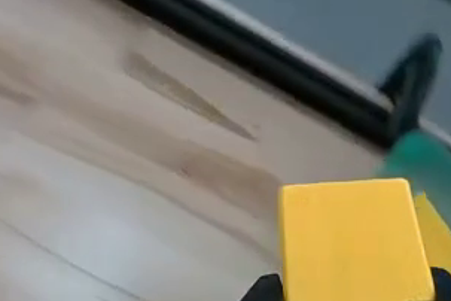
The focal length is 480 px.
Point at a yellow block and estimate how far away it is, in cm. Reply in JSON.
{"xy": [357, 274], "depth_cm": 9.6}
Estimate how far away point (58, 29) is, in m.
0.310
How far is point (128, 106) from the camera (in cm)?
31.0
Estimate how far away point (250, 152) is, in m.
0.328
